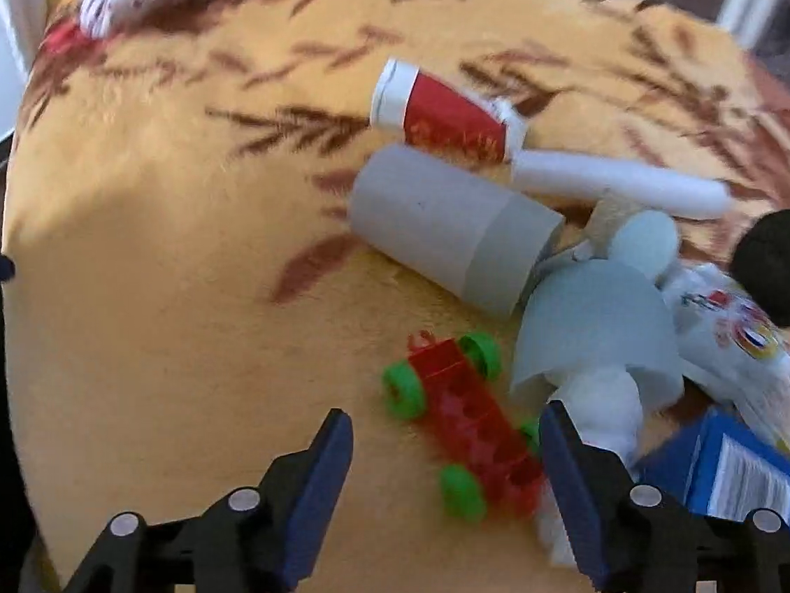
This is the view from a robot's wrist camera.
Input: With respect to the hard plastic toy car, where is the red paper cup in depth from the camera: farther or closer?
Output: farther
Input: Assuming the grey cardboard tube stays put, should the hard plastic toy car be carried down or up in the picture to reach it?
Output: up
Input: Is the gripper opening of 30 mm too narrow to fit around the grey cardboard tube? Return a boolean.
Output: true
